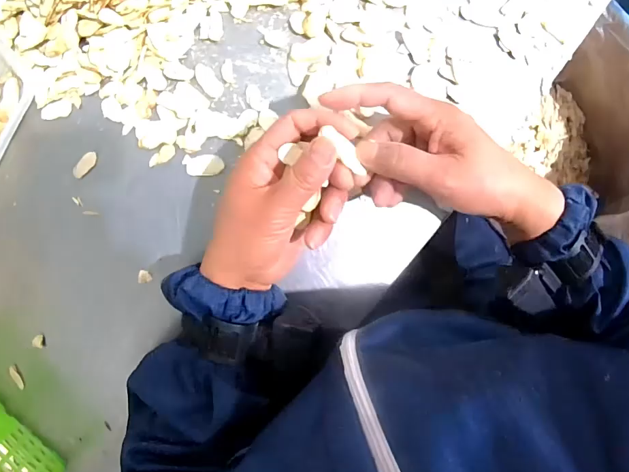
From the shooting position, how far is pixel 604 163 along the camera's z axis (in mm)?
762

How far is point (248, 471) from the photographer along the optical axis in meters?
0.230

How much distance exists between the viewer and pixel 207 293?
0.953 ft

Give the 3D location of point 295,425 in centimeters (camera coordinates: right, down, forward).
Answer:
(-1.5, 11.7, 24.0)

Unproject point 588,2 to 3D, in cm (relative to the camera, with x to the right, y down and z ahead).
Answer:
(29.5, -26.2, 33.7)

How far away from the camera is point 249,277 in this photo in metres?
0.296

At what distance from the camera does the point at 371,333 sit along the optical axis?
0.880 feet

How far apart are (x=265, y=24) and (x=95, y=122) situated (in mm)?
175

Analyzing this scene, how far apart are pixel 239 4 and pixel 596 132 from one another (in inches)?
30.04

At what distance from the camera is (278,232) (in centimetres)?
27.8

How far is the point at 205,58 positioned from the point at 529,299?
0.328 meters

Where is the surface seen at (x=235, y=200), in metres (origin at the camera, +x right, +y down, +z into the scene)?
(-0.053, -0.024, 0.278)

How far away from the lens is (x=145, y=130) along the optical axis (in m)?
0.333

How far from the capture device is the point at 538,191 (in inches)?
10.43

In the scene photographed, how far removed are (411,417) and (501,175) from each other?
0.545 ft

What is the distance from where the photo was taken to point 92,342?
357mm

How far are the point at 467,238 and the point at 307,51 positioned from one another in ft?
0.831
